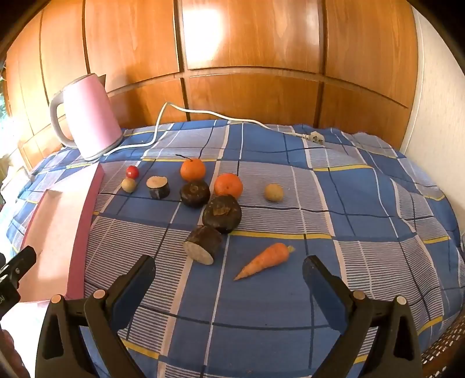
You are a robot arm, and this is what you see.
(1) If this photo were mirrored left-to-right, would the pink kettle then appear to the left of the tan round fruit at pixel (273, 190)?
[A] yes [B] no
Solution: [B]
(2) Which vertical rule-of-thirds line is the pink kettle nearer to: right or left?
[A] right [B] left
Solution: [B]
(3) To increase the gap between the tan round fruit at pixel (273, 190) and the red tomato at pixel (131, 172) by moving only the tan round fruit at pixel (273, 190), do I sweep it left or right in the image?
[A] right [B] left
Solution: [A]
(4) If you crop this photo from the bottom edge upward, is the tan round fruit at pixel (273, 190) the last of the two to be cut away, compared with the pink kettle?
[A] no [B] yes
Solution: [A]
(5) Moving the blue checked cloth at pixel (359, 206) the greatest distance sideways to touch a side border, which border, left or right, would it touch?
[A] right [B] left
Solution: [B]
